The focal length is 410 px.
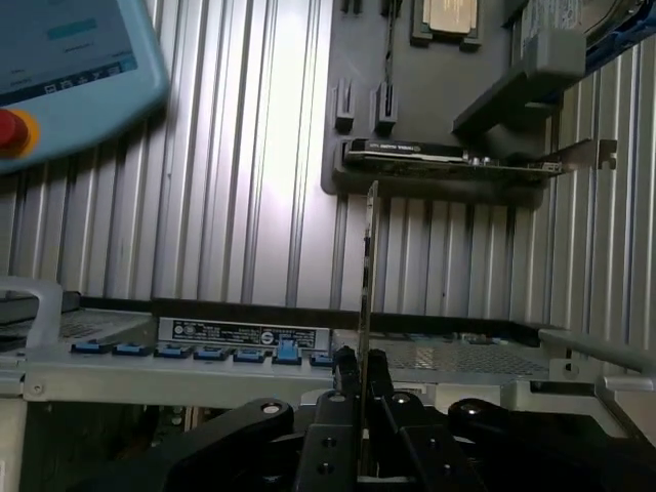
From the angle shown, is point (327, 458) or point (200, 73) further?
point (200, 73)

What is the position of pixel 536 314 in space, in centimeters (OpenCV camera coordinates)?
(19.5, 5.9, 37.4)

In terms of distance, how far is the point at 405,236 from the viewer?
1.211 feet

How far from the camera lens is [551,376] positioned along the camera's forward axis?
0.708ft

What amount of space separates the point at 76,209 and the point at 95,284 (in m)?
0.07

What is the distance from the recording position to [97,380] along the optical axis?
182 mm

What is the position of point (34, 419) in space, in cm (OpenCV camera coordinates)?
(-13.9, 8.0, 19.0)

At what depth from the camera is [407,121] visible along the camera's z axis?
1.185ft

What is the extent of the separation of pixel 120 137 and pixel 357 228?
8.78 inches

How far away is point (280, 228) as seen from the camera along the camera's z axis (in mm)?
360

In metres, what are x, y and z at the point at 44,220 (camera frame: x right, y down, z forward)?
(-0.241, -0.025, 0.341)

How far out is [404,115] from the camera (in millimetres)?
361

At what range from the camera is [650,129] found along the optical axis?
39.4cm

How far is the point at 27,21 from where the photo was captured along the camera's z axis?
1.044ft

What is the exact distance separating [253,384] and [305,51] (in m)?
0.31

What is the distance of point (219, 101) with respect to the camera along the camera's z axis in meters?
0.36

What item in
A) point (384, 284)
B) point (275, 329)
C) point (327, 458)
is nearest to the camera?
point (327, 458)

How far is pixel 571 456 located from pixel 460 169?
24.5 centimetres

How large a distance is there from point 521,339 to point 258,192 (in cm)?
25.8

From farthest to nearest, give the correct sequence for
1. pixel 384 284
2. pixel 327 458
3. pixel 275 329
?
pixel 384 284 > pixel 275 329 > pixel 327 458

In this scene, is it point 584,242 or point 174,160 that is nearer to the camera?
point 174,160

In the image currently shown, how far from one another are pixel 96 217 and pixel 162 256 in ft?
0.21
